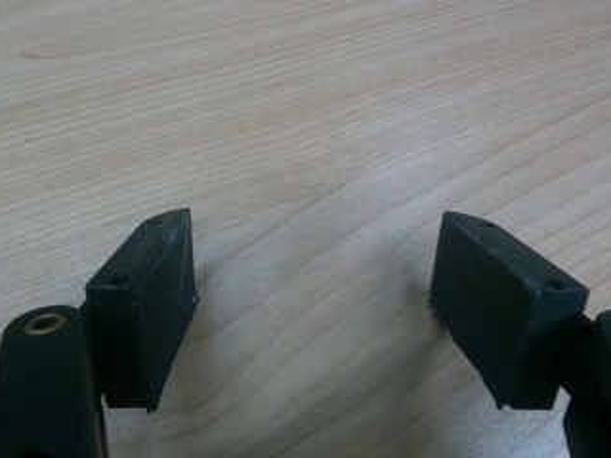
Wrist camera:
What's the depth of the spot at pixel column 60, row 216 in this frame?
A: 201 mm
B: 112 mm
B
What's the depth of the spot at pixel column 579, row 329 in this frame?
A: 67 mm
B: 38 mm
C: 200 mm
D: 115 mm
A
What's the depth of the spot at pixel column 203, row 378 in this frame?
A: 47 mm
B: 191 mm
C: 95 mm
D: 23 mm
C
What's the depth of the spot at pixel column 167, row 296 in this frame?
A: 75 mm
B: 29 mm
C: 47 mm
A
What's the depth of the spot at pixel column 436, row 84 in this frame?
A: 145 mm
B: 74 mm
A
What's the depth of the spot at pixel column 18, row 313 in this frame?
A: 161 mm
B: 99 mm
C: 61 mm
B
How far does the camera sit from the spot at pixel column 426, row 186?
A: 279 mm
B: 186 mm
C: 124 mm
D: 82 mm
C
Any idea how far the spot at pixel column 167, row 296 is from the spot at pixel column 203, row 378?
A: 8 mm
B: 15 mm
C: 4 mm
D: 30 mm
D
